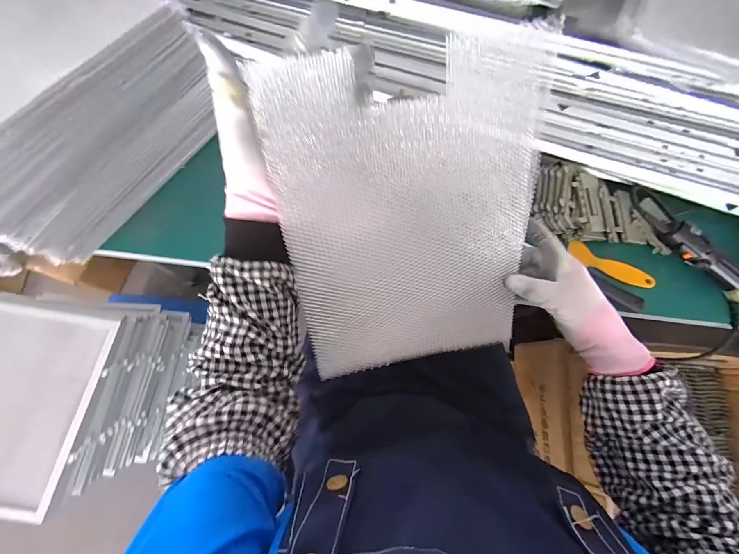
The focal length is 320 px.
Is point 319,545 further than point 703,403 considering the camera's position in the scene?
No

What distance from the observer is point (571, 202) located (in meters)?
0.46

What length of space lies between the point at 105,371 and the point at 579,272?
65.4 centimetres

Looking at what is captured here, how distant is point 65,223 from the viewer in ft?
1.27

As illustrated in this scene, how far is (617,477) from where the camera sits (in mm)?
355

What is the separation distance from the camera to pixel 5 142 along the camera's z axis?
11.91 inches

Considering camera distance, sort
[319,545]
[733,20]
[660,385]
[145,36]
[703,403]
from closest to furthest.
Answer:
1. [319,545]
2. [660,385]
3. [145,36]
4. [733,20]
5. [703,403]

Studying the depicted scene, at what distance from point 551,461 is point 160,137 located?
0.95 m

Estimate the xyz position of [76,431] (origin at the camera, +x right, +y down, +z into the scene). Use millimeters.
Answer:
(-406, 214, 442)

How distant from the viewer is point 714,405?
2.006ft

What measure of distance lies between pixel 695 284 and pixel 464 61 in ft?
1.60

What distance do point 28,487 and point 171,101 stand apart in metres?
0.55

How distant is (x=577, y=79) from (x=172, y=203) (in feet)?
2.13

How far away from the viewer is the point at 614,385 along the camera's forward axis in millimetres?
330

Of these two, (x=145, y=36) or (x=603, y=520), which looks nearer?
(x=603, y=520)

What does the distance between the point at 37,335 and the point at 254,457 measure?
0.47 m

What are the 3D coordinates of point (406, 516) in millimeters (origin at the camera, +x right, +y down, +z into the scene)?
(26, 164, 219)

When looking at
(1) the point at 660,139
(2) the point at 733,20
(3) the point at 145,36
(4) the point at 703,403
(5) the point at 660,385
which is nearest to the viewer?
(5) the point at 660,385

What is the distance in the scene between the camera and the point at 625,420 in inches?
12.65

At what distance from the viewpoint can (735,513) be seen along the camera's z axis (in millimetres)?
287

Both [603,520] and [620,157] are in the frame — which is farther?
[620,157]

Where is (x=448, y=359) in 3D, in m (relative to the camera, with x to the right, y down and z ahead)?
(0.118, 0.122, 0.475)

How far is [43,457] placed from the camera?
1.469 ft
